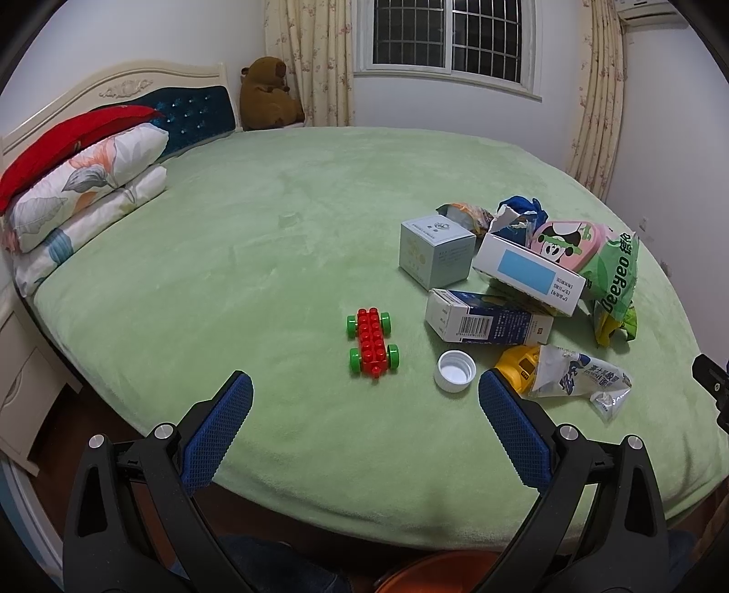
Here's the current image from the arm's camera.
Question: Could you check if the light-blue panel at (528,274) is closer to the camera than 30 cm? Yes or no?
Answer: Yes.

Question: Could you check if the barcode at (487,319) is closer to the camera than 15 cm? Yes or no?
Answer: No.

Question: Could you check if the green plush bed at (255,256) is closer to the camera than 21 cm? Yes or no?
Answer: No.

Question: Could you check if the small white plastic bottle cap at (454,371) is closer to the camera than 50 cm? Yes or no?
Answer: Yes.

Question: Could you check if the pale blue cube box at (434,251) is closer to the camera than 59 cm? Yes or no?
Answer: Yes.

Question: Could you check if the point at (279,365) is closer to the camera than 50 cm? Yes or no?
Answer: Yes.

